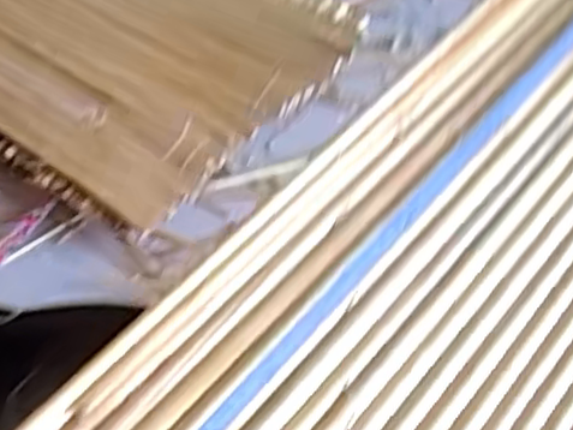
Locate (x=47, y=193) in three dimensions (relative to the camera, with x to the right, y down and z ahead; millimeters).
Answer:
(-242, -22, 858)

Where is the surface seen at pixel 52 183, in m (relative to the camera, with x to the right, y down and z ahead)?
(-0.236, -0.032, 0.855)

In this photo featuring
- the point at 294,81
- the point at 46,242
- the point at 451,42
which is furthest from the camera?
the point at 294,81

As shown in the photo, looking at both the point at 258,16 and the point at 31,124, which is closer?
the point at 31,124

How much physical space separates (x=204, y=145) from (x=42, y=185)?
169 mm

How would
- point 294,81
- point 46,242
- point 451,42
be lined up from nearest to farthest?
point 451,42
point 46,242
point 294,81

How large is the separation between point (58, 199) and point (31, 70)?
17.5cm

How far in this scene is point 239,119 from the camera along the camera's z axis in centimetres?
91.8

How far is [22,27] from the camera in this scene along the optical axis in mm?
981

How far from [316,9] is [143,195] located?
34.4 cm

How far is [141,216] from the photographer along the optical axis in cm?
82.6

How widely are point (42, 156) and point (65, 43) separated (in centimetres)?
17.7

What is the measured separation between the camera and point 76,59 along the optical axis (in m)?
0.959

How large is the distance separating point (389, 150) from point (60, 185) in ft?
1.945

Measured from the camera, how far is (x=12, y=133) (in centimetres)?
87.8

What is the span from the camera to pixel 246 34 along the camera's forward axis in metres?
0.997

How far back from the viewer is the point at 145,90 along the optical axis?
94.1 centimetres

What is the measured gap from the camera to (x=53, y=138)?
2.888ft

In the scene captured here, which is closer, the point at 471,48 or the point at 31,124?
the point at 471,48

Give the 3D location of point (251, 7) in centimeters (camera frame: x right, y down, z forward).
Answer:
(-4.3, -25.0, 103.2)

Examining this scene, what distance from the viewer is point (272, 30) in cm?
100.6

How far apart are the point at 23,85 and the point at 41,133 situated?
0.074 m

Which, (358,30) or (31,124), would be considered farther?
(358,30)
